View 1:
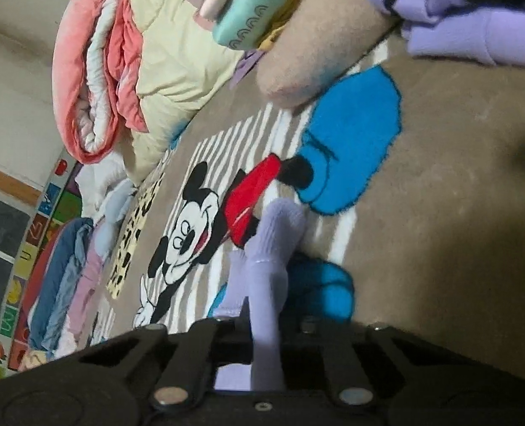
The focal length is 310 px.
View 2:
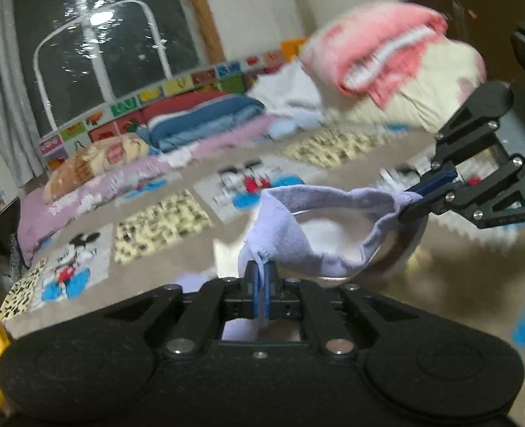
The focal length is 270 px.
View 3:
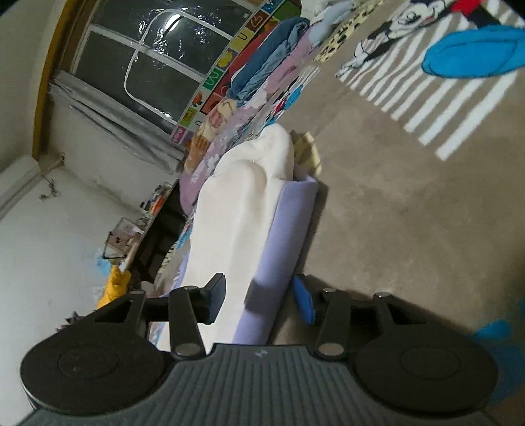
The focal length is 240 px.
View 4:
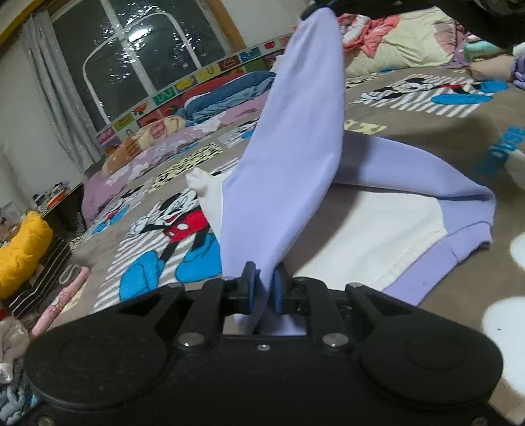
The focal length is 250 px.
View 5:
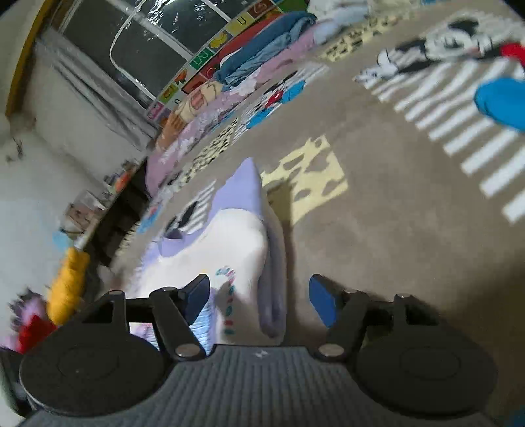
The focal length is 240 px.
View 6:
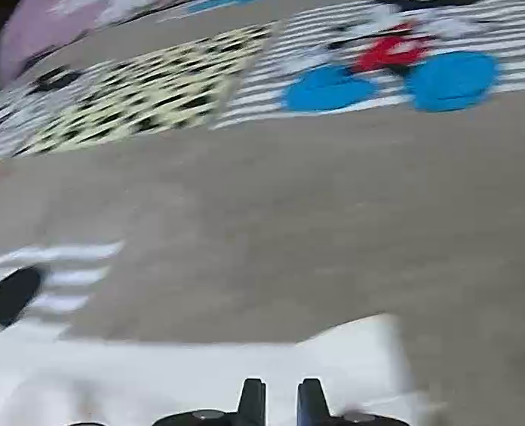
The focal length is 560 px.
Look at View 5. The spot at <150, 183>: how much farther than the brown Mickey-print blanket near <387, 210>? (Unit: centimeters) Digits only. 134.9
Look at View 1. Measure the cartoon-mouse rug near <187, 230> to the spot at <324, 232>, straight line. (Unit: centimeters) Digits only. 21.1
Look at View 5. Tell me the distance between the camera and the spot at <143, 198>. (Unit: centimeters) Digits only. 211.5
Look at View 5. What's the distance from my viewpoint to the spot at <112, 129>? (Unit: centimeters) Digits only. 152.2
